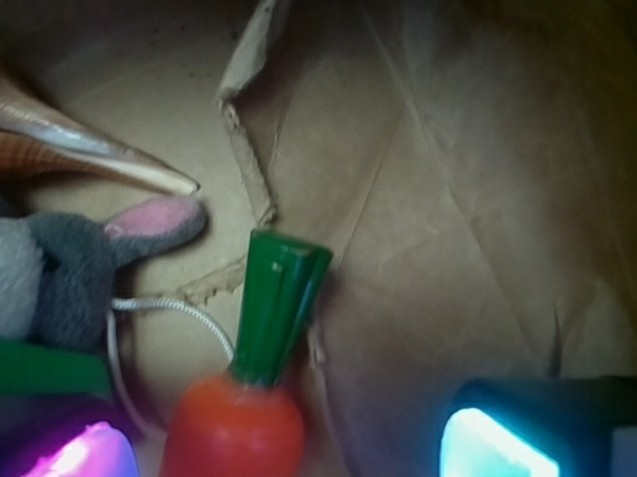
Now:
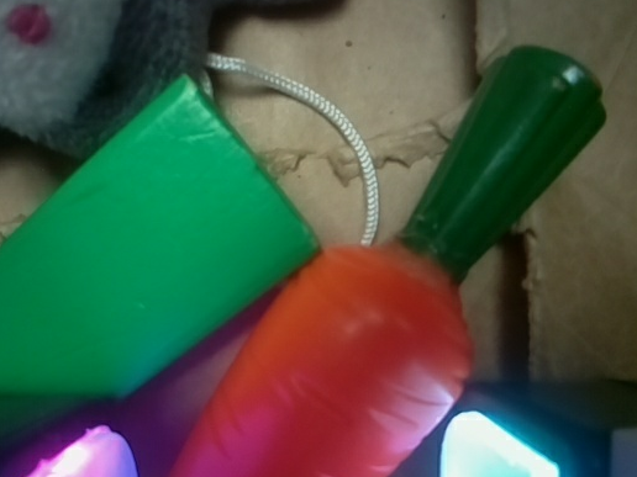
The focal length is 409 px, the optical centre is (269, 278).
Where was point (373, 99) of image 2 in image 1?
[201, 256]
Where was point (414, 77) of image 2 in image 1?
[225, 237]
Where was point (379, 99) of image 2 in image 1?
[205, 256]
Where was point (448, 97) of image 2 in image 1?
[249, 246]
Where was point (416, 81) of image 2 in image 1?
[227, 240]
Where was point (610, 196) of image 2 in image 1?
[375, 288]
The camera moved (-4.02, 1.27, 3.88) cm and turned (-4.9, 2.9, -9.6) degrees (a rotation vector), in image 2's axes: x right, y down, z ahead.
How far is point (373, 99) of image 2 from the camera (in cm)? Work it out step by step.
Match in image 1: (201, 256)
Lens distortion: small
With the camera's turn undone = (201, 256) rotated by (4.9, -2.9, 9.6) degrees = (187, 207)
Parallax in x = 187 − 373 = -186 px
Pixels from centre = 187 − 269 = -82 px
Depth = (focal length × move right − pixels from centre × move ahead) ÷ parallax = (409 × (-4.02) − (-82) × 3.88) ÷ (-186) = (-1644.18 − (-318.16)) ÷ (-186) = -1326.02 ÷ (-186) = 7.1 cm
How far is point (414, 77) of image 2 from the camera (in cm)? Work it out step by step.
Match in image 1: (225, 237)
Lens distortion: too large to triangulate
Estimated depth ≈ 7.0 cm
